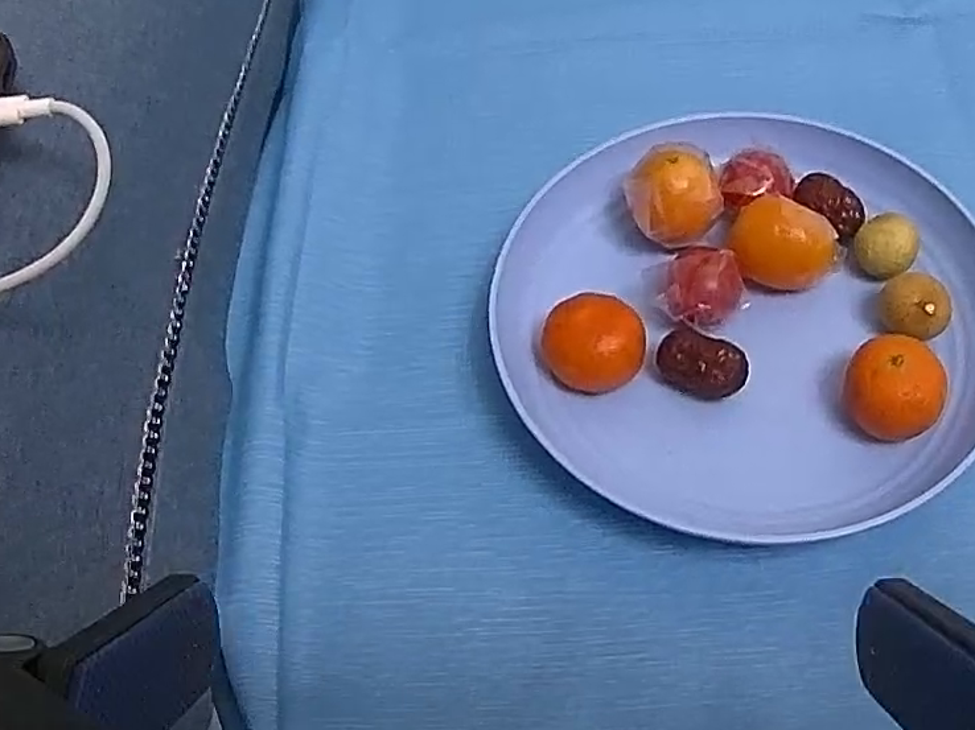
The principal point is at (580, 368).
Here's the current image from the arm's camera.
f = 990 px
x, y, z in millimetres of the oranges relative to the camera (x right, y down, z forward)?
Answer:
[90, -39, 367]
